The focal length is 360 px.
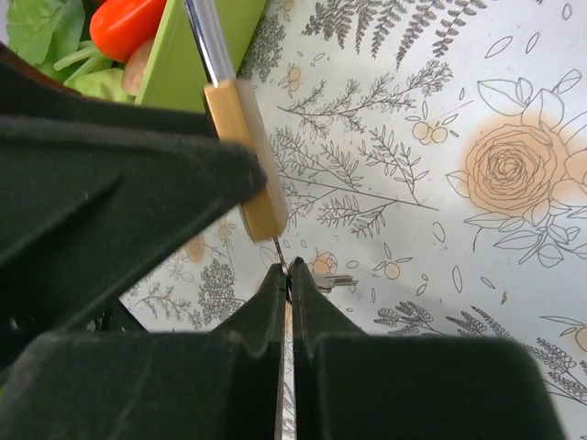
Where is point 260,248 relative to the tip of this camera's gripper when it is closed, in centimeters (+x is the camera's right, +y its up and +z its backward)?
(-2.4, 0.1, -11.9)

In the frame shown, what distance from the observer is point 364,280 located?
8.27 inches

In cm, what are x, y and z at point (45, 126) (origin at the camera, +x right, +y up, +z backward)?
(-5.6, 2.2, -8.0)

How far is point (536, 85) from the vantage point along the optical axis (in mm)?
156

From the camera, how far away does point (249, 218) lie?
0.10 m

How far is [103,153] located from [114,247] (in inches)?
0.94

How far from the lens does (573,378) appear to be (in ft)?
0.48

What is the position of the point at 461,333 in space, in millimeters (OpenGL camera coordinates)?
(82, -53, -174)

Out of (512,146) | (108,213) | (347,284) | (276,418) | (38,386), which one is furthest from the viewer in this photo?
(347,284)

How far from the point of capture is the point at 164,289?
14.12 inches

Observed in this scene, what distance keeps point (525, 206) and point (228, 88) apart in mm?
138

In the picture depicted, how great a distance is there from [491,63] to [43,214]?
189 mm

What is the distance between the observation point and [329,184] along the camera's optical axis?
228 millimetres

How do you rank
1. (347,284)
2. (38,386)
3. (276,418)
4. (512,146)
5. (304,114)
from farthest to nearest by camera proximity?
(304,114), (347,284), (512,146), (276,418), (38,386)

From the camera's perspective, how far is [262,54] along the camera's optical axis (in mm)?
272

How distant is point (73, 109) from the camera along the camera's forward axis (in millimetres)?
140

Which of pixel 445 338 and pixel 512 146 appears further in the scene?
pixel 512 146

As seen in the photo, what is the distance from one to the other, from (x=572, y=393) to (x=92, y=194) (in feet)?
0.62

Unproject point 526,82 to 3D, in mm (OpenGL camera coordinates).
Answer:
(103, 63, -159)

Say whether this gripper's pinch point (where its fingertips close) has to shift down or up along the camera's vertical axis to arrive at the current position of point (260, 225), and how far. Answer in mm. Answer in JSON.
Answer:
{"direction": "up", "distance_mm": 19}

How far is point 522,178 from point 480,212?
23 millimetres

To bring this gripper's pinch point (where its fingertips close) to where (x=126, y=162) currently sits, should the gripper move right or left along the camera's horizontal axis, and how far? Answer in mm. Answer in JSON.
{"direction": "left", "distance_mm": 40}

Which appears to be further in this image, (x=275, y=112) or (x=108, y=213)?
(x=275, y=112)

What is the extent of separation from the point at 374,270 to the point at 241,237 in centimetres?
11.7

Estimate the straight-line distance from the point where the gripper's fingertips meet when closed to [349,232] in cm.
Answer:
7.8

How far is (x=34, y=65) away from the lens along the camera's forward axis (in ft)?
1.01

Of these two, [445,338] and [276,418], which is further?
[276,418]
